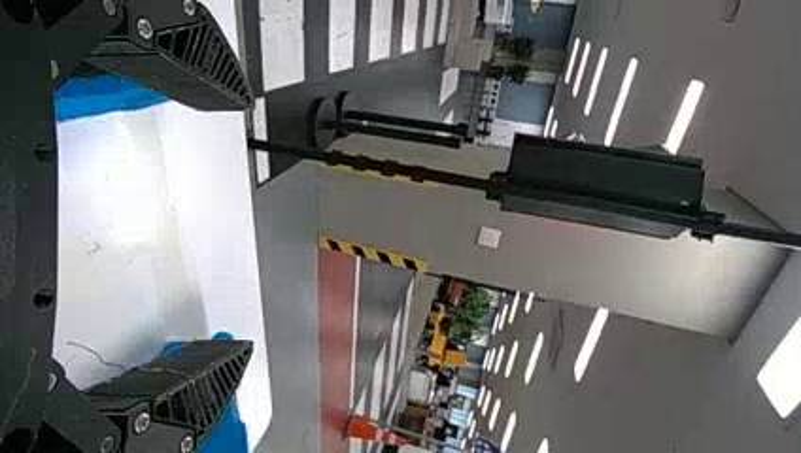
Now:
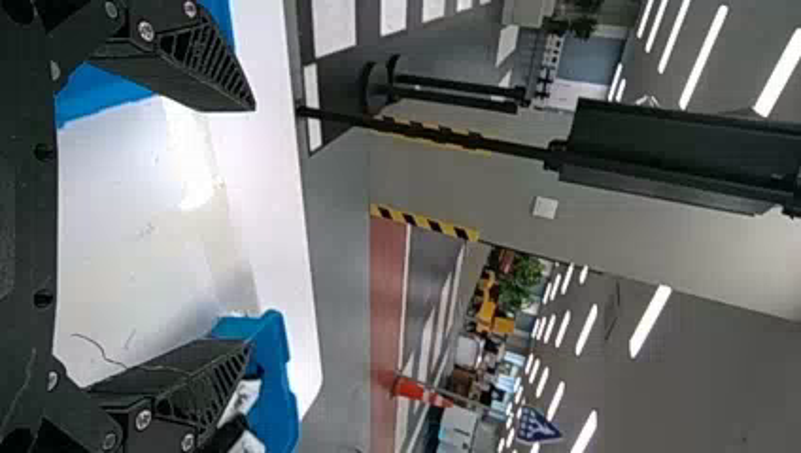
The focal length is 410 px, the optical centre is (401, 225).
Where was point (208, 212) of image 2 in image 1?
[158, 232]
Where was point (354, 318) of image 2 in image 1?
[303, 355]
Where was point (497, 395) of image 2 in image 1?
[451, 431]
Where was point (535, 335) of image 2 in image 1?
[486, 366]
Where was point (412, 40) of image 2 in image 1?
[360, 78]
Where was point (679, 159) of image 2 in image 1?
[604, 189]
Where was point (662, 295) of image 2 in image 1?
[600, 318]
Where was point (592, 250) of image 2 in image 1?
[532, 275]
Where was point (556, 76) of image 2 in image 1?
[495, 116]
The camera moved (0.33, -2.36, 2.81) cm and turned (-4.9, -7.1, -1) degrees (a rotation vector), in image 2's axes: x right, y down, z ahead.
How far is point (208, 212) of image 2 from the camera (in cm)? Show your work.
Match in image 1: (158, 232)
Lens distortion: small
With the camera's turn undone = (158, 232) rotated by (4.9, 7.1, 1) degrees = (222, 194)
Shift in y = 194 - 212 = -18 px
Pixels from centre = 194 - 225 = -31 px
Depth = (focal length · move down - pixels from centre · move ahead) / shift = (410 · (-2.36) - (-31) · 2.81) / (-18) = (-967.6 - (-87.11)) / (-18) = -880.49 / (-18) = 48.9 cm
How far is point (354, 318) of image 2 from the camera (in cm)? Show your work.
Match in image 1: (303, 355)
Lens distortion: small
With the camera's turn undone = (303, 355) rotated by (4.9, 7.1, 1) degrees = (355, 314)
Shift in y = 314 - 318 = -4 px, too small to triangulate
Depth ≈ 326.7 cm
